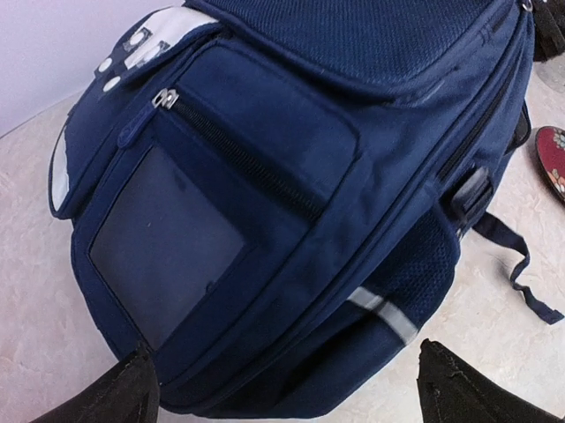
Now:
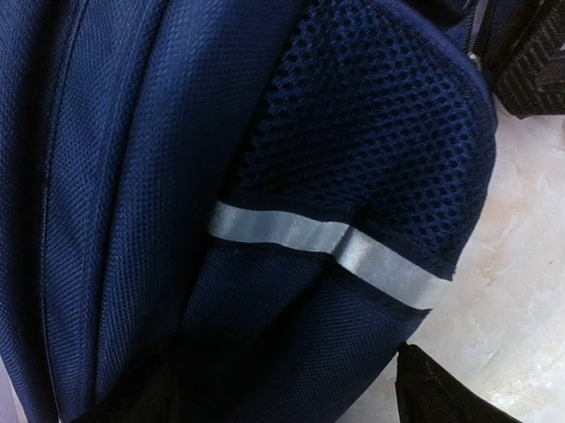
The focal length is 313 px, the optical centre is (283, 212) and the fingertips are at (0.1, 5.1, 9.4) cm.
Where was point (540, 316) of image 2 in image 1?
[472, 341]
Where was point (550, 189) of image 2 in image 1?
[481, 275]
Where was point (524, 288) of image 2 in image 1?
[463, 325]
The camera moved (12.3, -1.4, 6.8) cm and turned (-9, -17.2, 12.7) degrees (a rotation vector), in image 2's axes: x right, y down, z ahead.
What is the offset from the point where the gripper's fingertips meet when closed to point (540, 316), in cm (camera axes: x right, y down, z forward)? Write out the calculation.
In image 1: (472, 341)
Lens distortion: too large to triangulate
Depth ≈ 10.6 cm
Right of the camera ≈ 12.2 cm
Down from the camera ≈ 5.0 cm
From the fingertips = (right, down, depth) - fingertips = (12.2, 5.0, 10.6) - (0.1, 5.1, 9.4) = (12.1, -0.1, 1.2) cm
Would the fingertips close on that exact spot? no
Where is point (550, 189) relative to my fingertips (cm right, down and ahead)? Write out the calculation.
In image 1: (481, 275)
Lens distortion: large, but it has little effect on this depth
Without the rotation = (481, 275) rotated by (9, 17.2, -12.7) degrees = (653, 166)
Shift in x = 653 - 550 = 103 px
Pixels from centre = 653 - 283 = 370 px
Depth = (focal length × move right - pixels from centre × move ahead) / shift = (313 × 12.3 - 370 × 6.8) / 103 = (3849.9 - 2516) / 103 = 1333.9 / 103 = 13.0 cm
Right of the camera ≈ 15.0 cm
Down from the camera ≈ -1.2 cm
From the fingertips = (right, down, depth) - fingertips = (15.0, -1.2, 13.0) - (0.1, 5.1, 9.4) = (14.9, -6.3, 3.6) cm
Would the fingertips close on that exact spot? no
